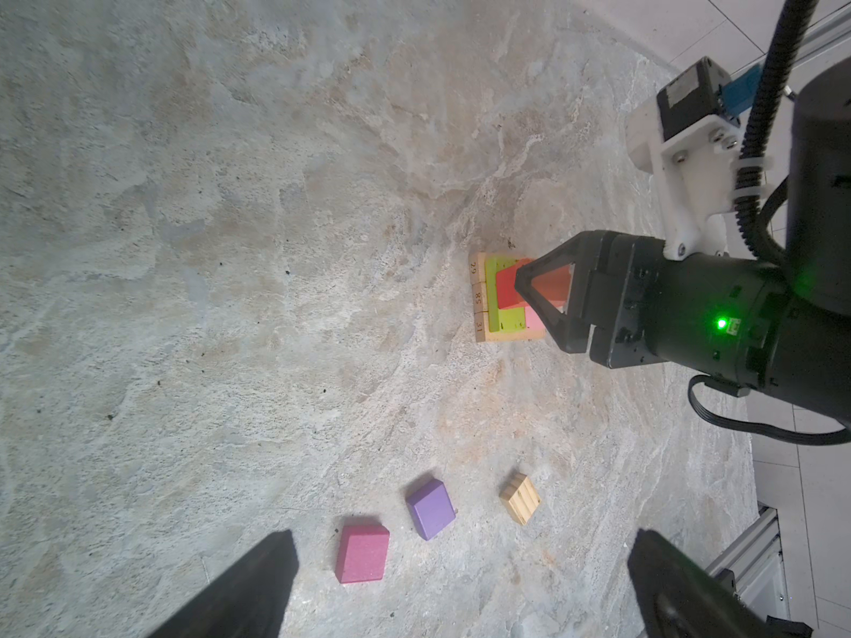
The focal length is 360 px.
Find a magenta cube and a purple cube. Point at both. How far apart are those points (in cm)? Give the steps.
Magenta cube: pixel (365, 540), depth ≈ 24.8 cm
Purple cube: pixel (429, 502), depth ≈ 27.8 cm
Gap in the image plane ≈ 4.3 cm
Depth gap = 27.8 − 24.8 = 3.0 cm
Distance = √(gap in the image plane² + depth gap²) = √(4.3² + 3.0²) = 5.2 cm
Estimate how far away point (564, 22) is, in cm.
43.1
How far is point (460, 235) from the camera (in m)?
0.325
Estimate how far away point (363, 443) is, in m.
0.266
